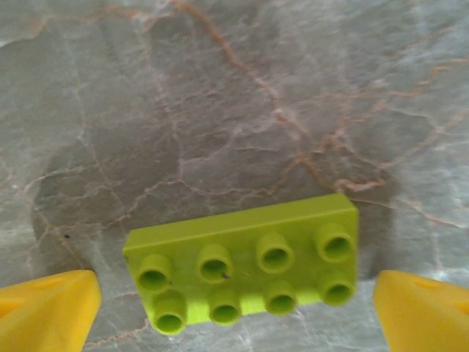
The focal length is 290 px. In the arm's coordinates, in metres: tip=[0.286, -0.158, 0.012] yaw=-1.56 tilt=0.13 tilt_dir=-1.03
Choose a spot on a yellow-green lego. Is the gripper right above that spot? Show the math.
Yellow-green lego: pixel (245, 268)
Going straight down, the gripper lands at: (234, 283)
Error right in the picture ≈ 0.002 m
Error up in the picture ≈ 0.014 m
Picture right, in the arm's axes = (cos(yaw), sin(yaw)) = (cos(-1.56), sin(-1.56)) = (0.011, -1.000)
Picture up, in the arm's axes = (-sin(yaw), cos(yaw)) = (1.000, 0.011)
Move = error right × picture right + error up × picture up = 0.002 × (0.011, -1.000) + 0.014 × (1.000, 0.011) = (0.014, -0.002) m
Target = tip + move = (0.286, -0.158) + (0.014, -0.002) = (0.300, -0.160) m
Distance to move = √(0.014² + (-0.002)²) = 0.014 m
Lined up (within 0.02 m)? 0.014 < 0.02, so yes
